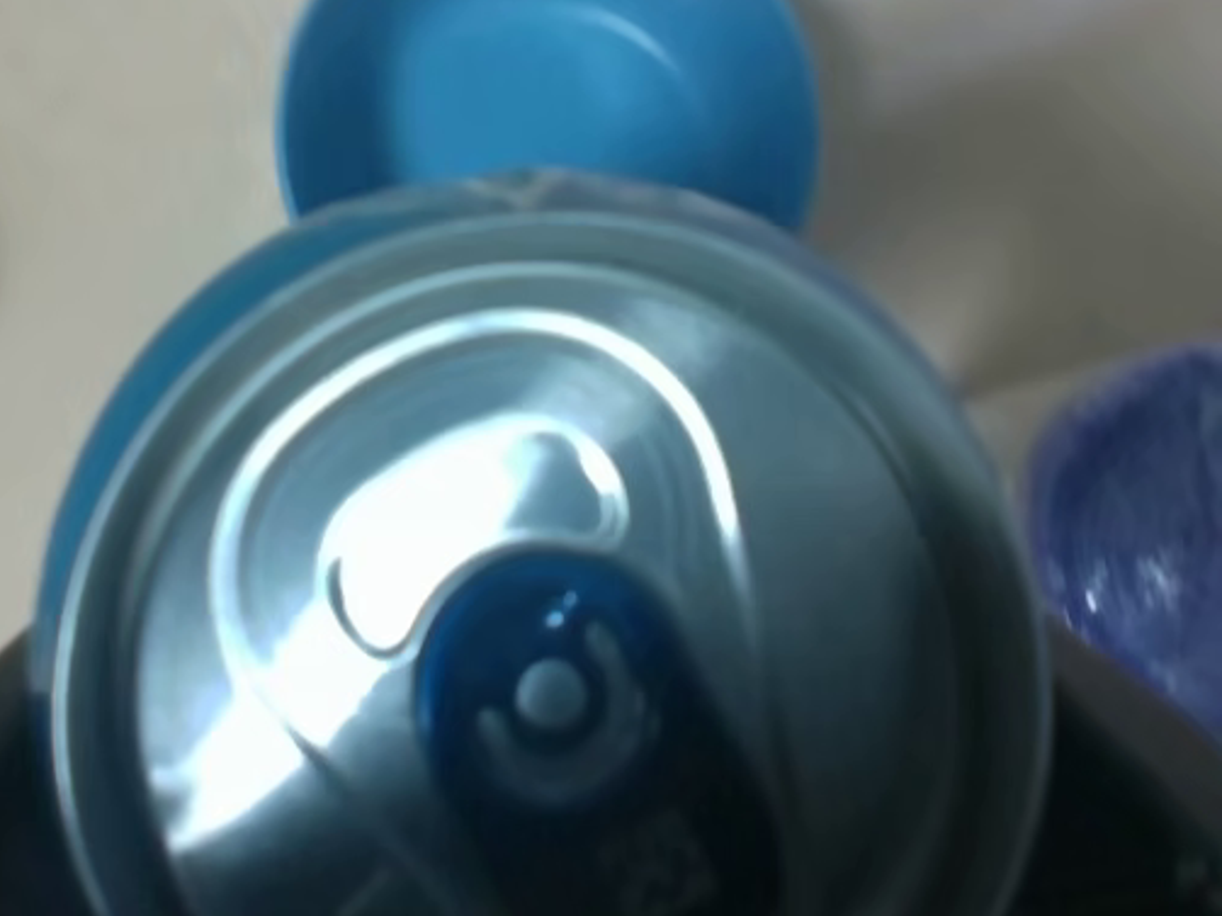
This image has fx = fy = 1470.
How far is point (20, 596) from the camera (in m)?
0.36
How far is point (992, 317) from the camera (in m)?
0.36
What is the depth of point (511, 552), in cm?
8.8
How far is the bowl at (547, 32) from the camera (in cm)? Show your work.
Actual size ≈ 11.4 cm
Opposite edges: (295, 34), (805, 49)
Size in the image = sqrt((805 - 295)^2 + (49 - 34)^2) = 510 px
Depth = focal length * actual size / size in the image = 1470 * 11.4 / 510 = 32.9 cm
